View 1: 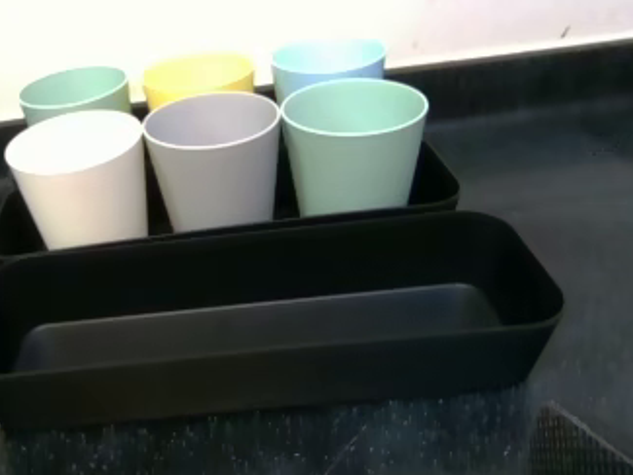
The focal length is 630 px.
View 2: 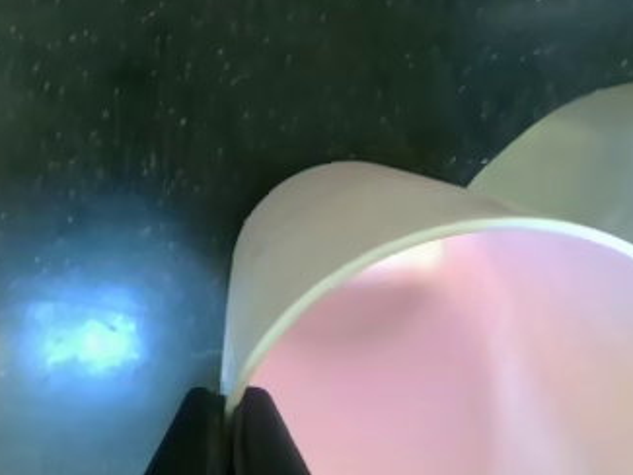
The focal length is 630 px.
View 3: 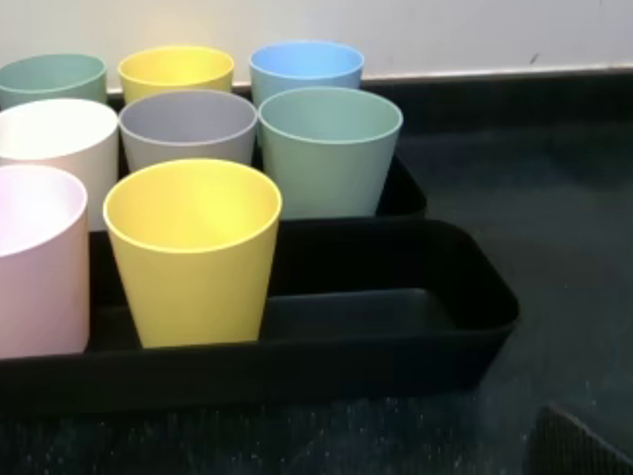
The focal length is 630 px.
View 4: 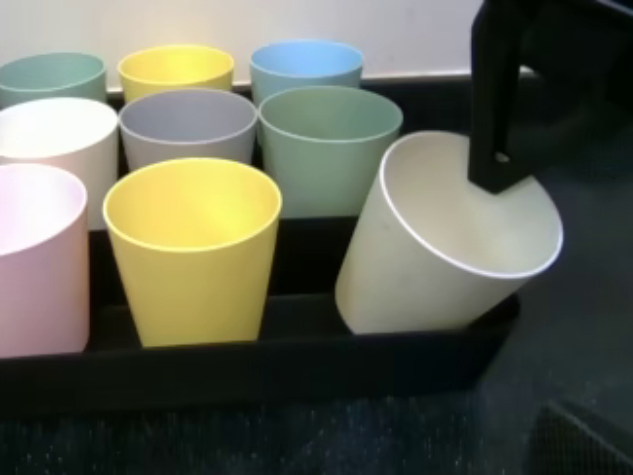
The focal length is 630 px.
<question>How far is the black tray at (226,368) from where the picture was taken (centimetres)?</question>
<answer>26.8</answer>
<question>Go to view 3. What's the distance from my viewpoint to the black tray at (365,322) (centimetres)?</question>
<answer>34.1</answer>
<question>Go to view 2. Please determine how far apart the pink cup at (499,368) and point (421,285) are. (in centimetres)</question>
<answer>3.2</answer>
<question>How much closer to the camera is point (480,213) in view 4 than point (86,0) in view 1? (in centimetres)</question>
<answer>14.2</answer>
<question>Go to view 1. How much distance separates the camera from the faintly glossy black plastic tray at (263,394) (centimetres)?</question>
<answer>28.1</answer>
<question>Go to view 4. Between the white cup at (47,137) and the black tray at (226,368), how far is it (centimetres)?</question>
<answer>17.5</answer>
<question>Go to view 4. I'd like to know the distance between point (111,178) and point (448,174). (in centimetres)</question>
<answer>17.4</answer>
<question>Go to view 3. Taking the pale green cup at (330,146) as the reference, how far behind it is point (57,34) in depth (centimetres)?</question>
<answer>12.6</answer>
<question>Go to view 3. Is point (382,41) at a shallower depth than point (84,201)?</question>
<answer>no</answer>
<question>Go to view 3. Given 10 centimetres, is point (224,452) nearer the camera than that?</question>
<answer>no</answer>
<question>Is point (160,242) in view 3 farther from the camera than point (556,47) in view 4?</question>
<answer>yes</answer>
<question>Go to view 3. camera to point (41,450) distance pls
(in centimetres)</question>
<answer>25.4</answer>
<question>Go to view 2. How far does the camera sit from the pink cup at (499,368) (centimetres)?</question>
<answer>14.7</answer>
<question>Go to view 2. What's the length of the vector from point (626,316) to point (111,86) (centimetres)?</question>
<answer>11.6</answer>
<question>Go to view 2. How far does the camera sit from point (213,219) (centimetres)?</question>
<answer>16.5</answer>
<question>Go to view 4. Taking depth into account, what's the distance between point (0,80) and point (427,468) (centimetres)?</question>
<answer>33.8</answer>
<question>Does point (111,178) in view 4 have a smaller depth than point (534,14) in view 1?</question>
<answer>yes</answer>
